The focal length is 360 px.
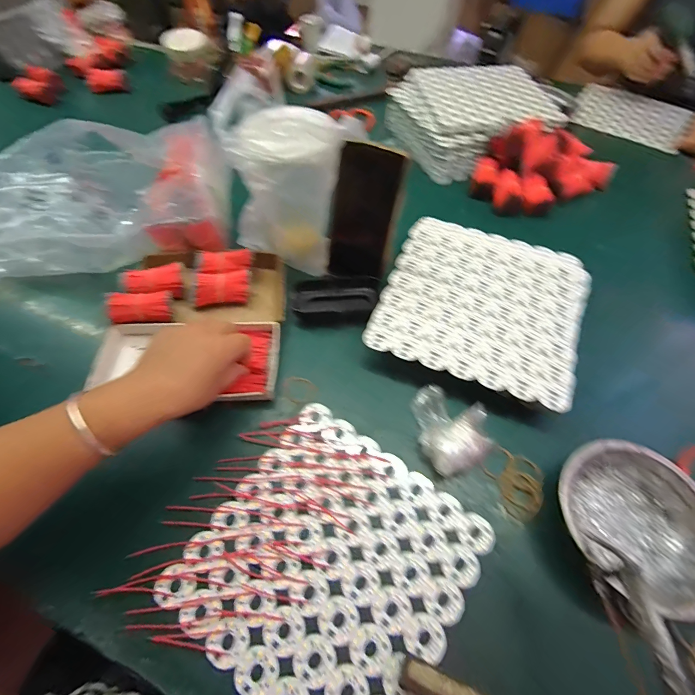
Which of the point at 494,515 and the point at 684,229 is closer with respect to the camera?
the point at 494,515

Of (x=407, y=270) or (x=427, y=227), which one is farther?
(x=427, y=227)

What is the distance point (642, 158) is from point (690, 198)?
0.122 m

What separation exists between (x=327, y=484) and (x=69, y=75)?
1.056m

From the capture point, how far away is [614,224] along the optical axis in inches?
23.01

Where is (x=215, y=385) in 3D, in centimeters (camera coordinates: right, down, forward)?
(-12.3, 3.6, 33.9)

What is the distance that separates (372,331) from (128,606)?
0.324 meters

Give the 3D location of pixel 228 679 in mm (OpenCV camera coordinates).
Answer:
(-88, 246, 268)

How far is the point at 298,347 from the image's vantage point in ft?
1.431

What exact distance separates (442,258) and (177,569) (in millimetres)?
431

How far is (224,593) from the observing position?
0.975 feet

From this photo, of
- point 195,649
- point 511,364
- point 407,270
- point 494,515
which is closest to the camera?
point 195,649

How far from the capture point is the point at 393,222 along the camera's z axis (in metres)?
0.413

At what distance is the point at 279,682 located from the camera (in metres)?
0.269

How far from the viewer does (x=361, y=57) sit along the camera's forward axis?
80.7 centimetres

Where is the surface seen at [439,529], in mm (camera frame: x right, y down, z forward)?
(84, 165, 328)

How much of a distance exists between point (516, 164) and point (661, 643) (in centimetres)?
57.7

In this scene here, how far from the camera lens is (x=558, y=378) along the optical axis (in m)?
0.375

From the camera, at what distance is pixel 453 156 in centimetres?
59.3

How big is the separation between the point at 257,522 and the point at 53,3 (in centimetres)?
110.4

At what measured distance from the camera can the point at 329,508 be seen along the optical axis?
33.5cm

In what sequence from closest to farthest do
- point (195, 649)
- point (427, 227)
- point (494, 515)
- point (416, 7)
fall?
point (195, 649), point (494, 515), point (427, 227), point (416, 7)
